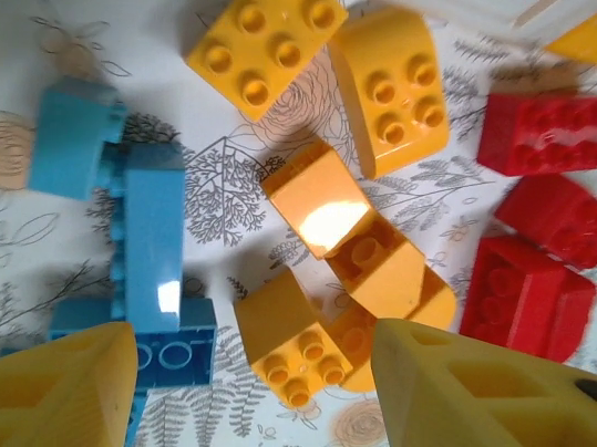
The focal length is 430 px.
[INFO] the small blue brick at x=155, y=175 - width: 0.019 metres
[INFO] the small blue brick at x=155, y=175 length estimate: 0.068 metres
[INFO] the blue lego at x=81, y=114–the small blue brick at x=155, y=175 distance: 0.028 metres
